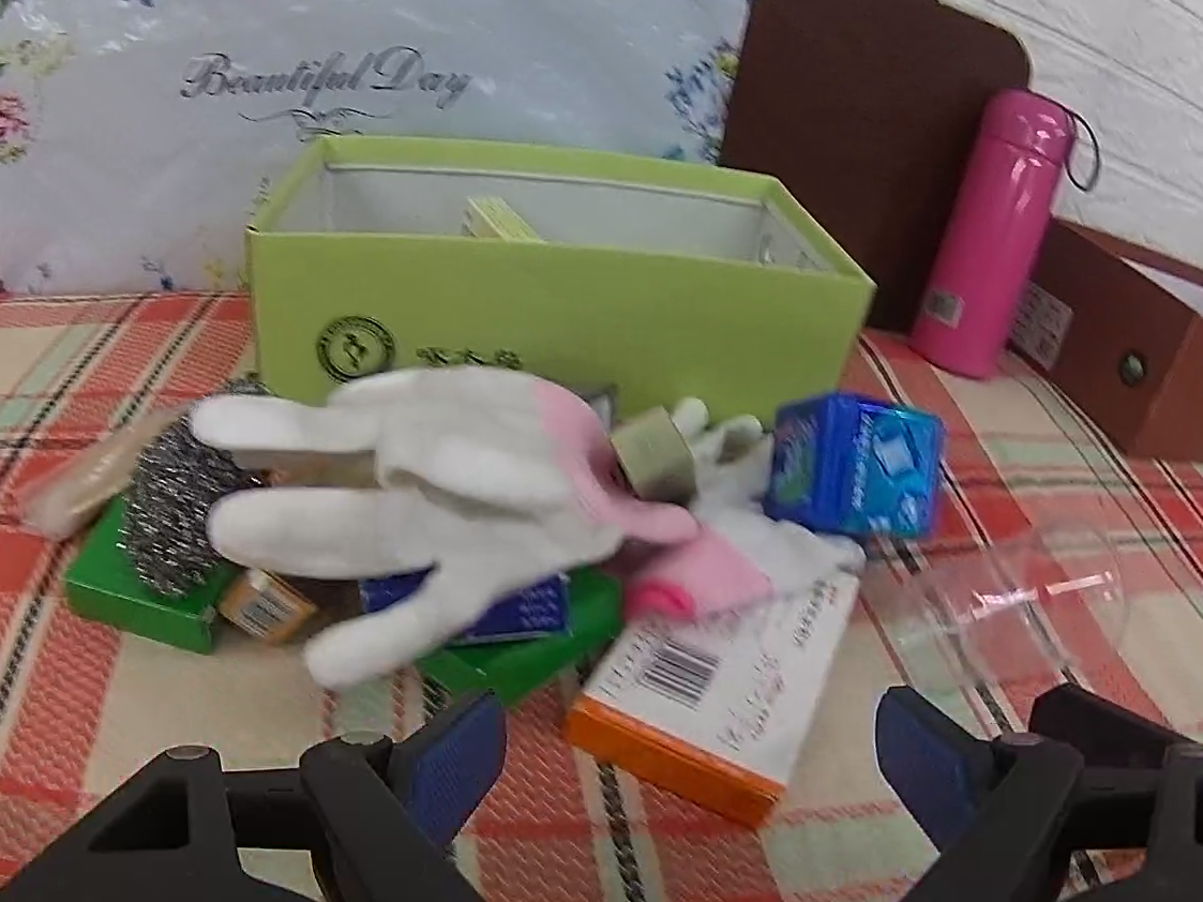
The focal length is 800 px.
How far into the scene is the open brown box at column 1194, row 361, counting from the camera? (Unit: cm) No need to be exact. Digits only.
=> 44
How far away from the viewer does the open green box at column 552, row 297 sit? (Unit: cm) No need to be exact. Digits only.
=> 33
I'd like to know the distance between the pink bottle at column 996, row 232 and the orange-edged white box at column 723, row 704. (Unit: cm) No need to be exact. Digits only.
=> 38
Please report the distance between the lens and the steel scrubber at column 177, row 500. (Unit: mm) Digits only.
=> 211
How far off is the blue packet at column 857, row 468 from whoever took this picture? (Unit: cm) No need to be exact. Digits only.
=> 31
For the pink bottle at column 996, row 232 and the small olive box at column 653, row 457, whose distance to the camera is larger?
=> pink bottle
